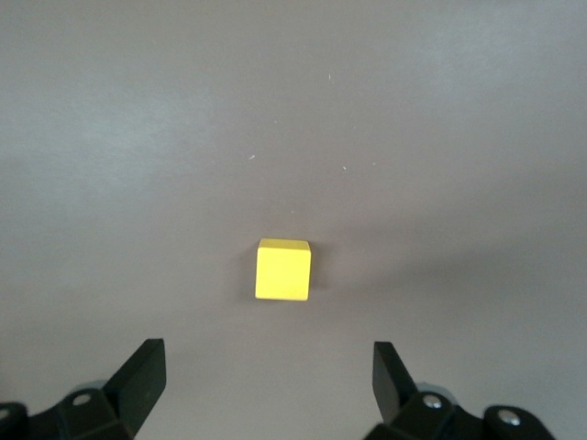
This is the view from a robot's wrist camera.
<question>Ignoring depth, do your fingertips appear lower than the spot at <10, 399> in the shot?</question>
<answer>no</answer>
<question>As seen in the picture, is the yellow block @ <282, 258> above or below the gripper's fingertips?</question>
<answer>above</answer>
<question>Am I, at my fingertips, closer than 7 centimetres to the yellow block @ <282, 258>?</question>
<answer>no</answer>
